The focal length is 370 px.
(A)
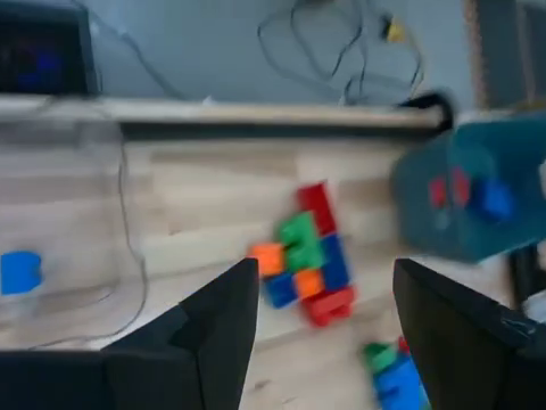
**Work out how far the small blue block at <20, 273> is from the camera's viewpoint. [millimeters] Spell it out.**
Three hundred millimetres

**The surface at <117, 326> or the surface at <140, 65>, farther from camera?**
The surface at <140, 65>

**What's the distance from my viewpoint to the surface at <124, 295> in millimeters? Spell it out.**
Three hundred sixty-four millimetres

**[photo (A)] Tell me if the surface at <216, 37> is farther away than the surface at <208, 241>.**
Yes

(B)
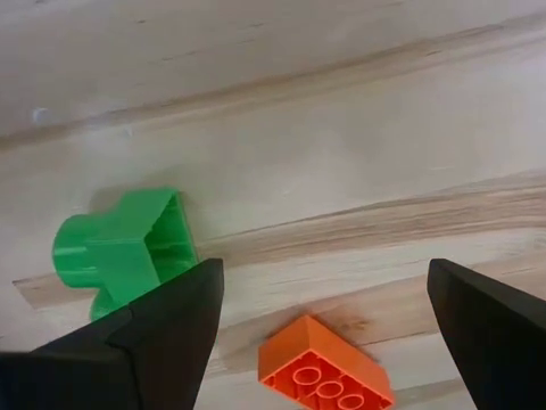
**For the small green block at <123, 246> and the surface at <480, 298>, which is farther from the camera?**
The small green block at <123, 246>

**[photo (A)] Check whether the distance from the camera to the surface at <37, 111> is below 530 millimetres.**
Yes

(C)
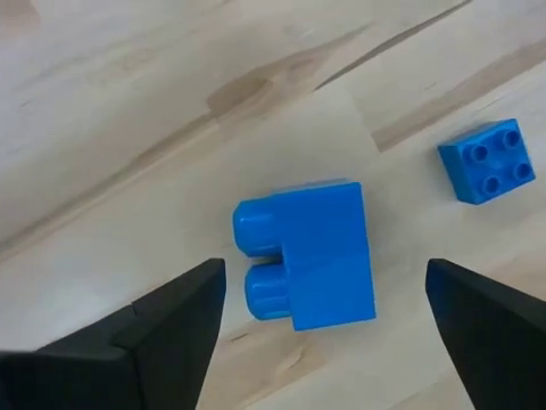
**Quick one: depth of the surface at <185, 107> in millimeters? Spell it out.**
One hundred eighty-three millimetres

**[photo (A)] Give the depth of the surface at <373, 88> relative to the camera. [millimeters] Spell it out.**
One thousand six hundred forty-two millimetres

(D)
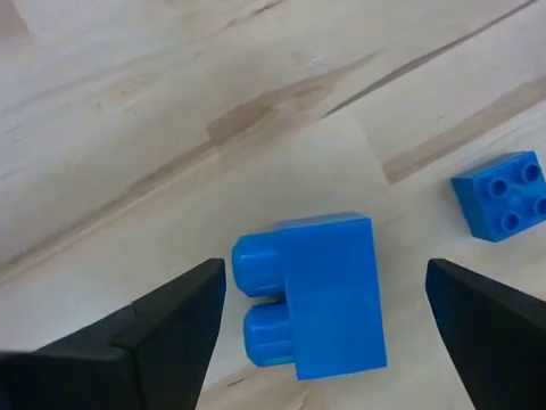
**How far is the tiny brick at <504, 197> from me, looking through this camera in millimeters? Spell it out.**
One hundred fifty-two millimetres

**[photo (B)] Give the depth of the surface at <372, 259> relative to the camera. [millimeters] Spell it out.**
One hundred fifty-eight millimetres

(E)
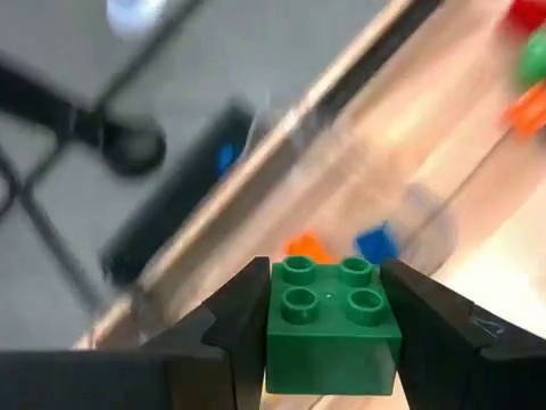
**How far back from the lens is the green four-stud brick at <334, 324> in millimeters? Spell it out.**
Eighty-four millimetres

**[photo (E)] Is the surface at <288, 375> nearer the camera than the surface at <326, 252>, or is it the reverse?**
The surface at <288, 375>

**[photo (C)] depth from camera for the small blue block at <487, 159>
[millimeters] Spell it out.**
One hundred sixty-six millimetres

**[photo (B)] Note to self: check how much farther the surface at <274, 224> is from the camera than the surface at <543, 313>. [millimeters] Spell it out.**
Eighty-one millimetres

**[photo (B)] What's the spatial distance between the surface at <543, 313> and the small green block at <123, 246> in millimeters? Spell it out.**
One hundred seven millimetres

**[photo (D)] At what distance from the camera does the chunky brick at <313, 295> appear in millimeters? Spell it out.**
One hundred forty-six millimetres

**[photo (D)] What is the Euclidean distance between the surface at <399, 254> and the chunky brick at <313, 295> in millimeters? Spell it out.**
Fifty-seven millimetres

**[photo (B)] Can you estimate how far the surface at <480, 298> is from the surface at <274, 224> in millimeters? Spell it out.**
Eighty-four millimetres

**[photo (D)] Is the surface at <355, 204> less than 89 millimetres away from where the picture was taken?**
No

